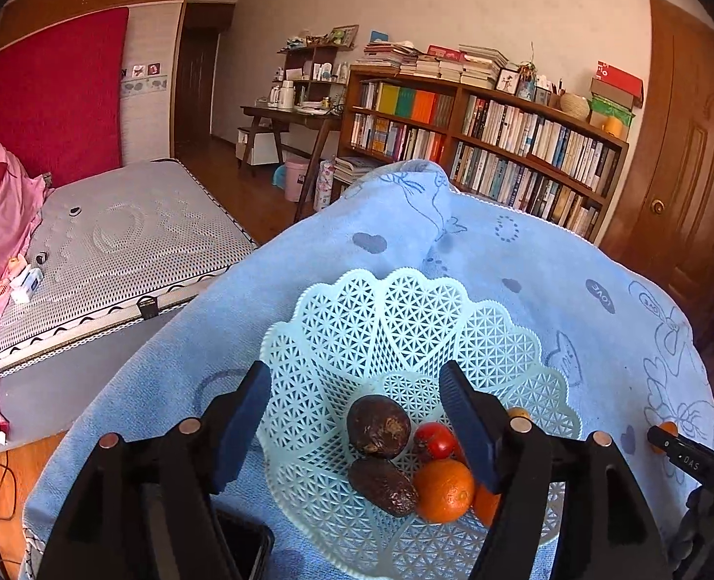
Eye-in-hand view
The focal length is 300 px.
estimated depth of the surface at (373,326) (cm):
22.2
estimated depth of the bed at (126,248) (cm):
84.8
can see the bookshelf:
Y.
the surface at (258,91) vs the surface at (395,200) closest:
surface at (395,200)
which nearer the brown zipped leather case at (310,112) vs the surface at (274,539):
Brown zipped leather case not found.
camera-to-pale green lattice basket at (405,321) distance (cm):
23.3
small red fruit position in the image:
(435,440)
